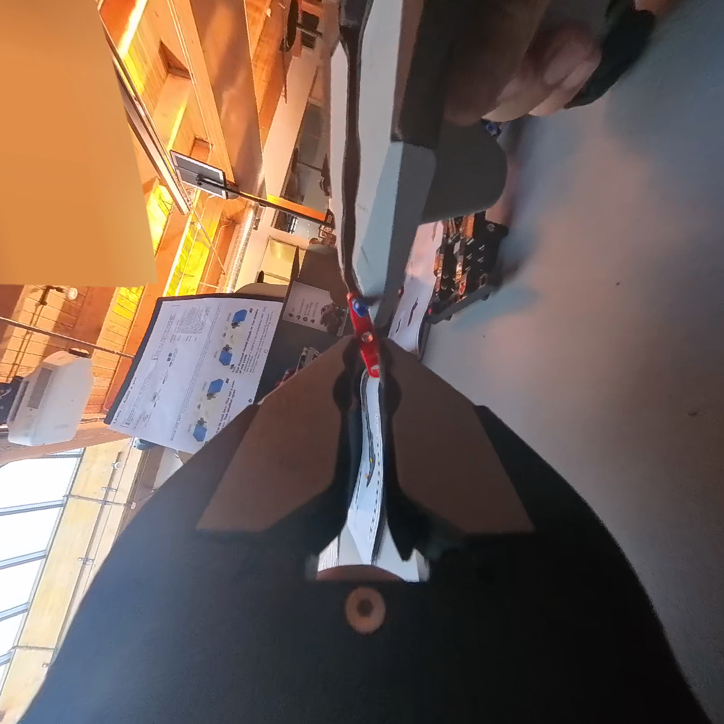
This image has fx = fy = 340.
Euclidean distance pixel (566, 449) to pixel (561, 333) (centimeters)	4.8
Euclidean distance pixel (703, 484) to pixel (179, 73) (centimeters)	645.2
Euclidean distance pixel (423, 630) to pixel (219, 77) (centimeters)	620.6
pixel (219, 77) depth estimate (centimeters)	464.7
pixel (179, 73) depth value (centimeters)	468.2
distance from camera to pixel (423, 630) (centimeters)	4.6
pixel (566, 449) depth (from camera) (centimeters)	11.9
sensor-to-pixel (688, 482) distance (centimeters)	8.0
